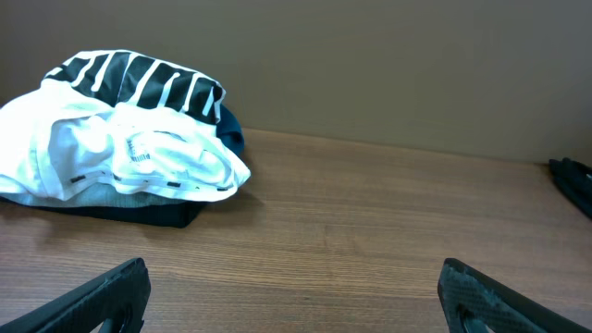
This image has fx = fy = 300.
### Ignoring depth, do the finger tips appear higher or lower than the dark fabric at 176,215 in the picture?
lower

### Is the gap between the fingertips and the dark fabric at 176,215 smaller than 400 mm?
yes

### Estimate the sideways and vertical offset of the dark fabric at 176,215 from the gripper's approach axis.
left: 134 mm and down: 124 mm

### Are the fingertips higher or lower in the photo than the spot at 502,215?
lower

